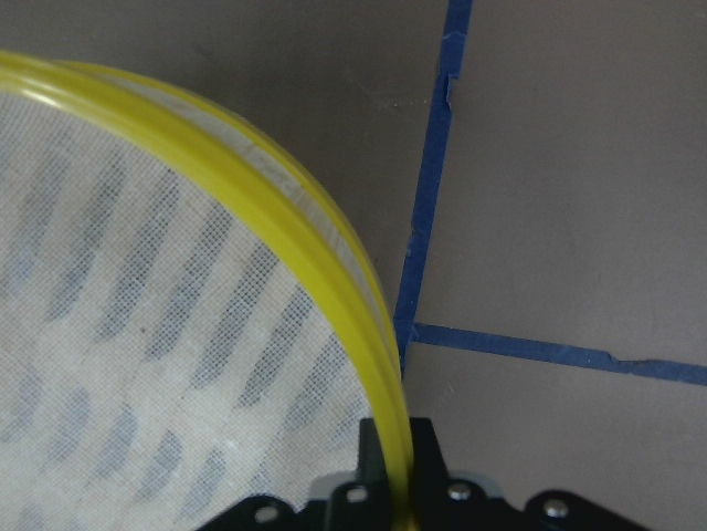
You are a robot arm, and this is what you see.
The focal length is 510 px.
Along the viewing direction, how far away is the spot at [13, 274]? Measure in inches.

6.1 in

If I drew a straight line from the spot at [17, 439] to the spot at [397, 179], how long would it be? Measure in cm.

17.7 cm

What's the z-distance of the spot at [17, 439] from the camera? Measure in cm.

17.1 cm

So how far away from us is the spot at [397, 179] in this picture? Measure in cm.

23.6 cm

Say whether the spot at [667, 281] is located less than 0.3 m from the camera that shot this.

Yes

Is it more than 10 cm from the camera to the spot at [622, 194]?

Yes

